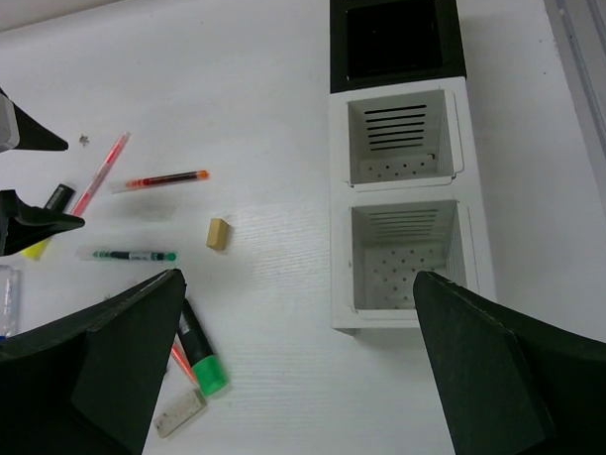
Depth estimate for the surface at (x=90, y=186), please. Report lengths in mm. about 519 mm
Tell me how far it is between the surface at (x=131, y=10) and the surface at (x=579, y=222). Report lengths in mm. about 685 mm
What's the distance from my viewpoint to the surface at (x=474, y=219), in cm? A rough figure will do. about 26 cm
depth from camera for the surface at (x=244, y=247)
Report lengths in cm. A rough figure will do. about 44 cm
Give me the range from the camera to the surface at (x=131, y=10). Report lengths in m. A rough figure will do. about 0.61 m
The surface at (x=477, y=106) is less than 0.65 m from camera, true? yep
